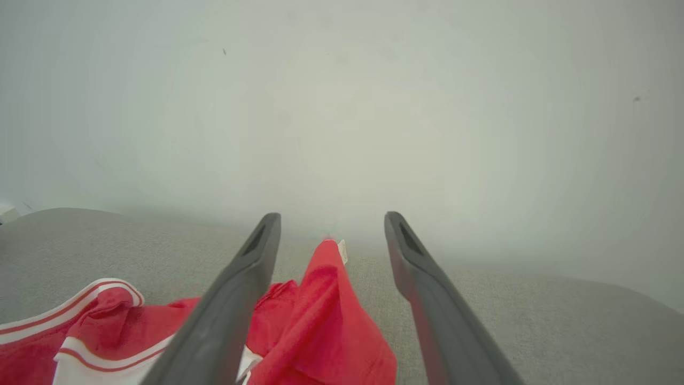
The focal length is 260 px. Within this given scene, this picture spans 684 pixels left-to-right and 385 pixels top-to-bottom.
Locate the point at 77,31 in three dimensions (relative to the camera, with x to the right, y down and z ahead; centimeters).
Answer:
(-39.3, -23.6, 36.5)

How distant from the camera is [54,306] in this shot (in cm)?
22.3

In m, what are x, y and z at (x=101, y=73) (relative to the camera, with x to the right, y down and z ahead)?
(-0.375, -0.182, 0.391)

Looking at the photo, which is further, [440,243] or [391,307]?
[440,243]

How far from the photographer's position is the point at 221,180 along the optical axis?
1.510 feet

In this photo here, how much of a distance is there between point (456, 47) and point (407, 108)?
0.088 m

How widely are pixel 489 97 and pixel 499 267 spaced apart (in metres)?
0.303

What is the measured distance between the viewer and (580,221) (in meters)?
0.398

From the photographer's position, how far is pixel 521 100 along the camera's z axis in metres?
0.329

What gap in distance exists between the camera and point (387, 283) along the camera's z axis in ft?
0.966

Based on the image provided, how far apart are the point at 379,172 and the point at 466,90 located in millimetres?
161

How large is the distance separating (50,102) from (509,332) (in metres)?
0.761

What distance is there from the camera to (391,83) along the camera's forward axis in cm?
34.1

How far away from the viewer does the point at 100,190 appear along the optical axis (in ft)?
1.699

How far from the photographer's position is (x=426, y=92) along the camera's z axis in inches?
13.39

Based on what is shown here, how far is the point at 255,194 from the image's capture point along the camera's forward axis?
1.523ft

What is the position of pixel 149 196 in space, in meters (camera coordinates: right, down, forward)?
(-0.375, 0.012, 0.504)

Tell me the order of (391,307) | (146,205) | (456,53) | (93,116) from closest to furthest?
(391,307)
(456,53)
(93,116)
(146,205)

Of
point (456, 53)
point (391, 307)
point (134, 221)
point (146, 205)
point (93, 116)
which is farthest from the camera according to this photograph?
point (146, 205)

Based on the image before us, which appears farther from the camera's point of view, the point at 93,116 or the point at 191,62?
the point at 93,116

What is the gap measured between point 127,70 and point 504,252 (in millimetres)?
671

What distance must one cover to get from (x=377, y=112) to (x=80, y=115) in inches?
19.96

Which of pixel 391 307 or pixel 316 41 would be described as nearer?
pixel 391 307
